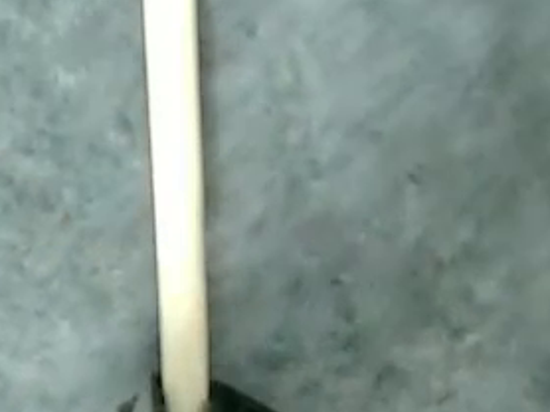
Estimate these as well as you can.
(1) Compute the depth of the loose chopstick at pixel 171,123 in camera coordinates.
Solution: 11.7 cm
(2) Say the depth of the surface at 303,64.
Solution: 12.1 cm
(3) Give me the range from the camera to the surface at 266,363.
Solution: 13.1 cm
